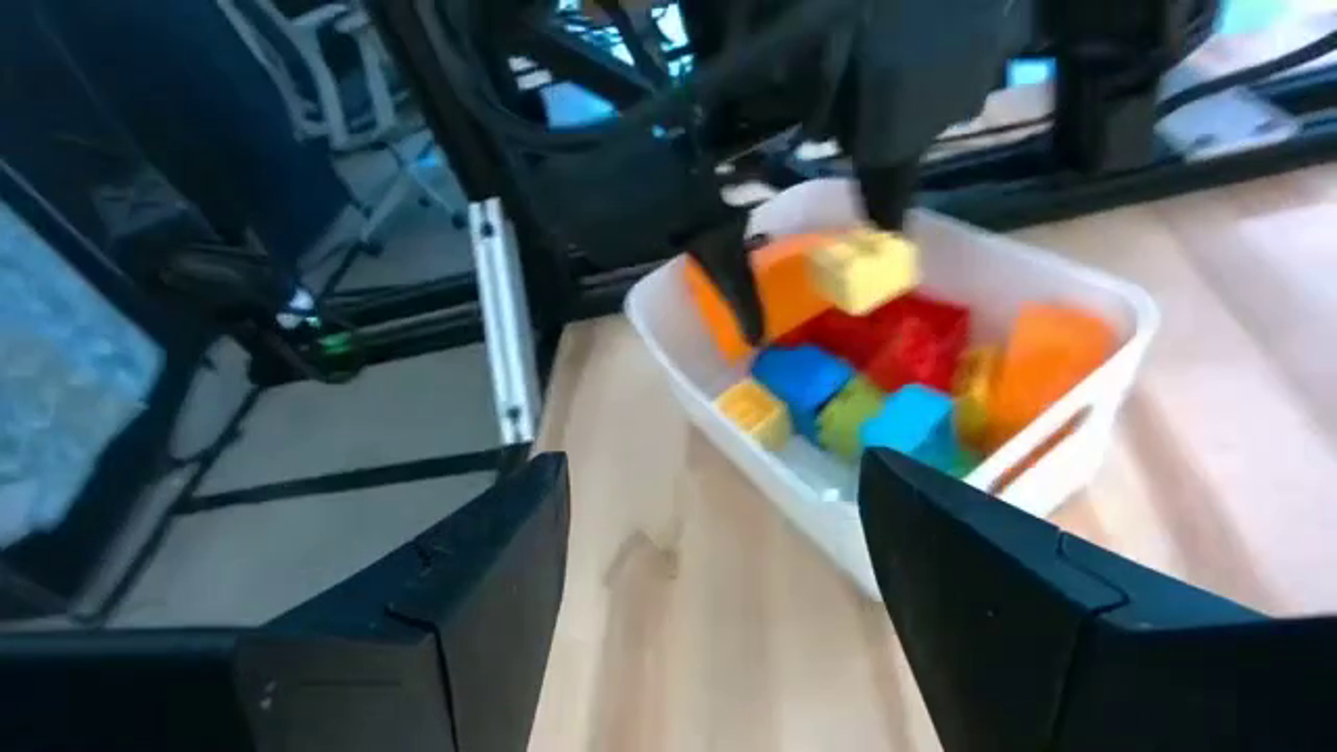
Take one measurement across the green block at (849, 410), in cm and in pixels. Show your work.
Physical size ≈ 3.4 cm
Opposite edges: (831, 449), (864, 381)
Apparent size = sqrt((864 - 831)^2 + (449 - 381)^2) = 76 px
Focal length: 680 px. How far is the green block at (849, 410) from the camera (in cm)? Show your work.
Distance from the camera = focal length * physical size / apparent size = 680 * 3.4 / 76 = 30.4 cm
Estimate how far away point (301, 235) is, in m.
2.701
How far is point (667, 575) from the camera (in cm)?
31.7
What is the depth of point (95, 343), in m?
1.957
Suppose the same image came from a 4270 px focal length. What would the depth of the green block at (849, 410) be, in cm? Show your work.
Distance from the camera = focal length * physical size / apparent size = 4270 * 3.4 / 76 = 191.0 cm
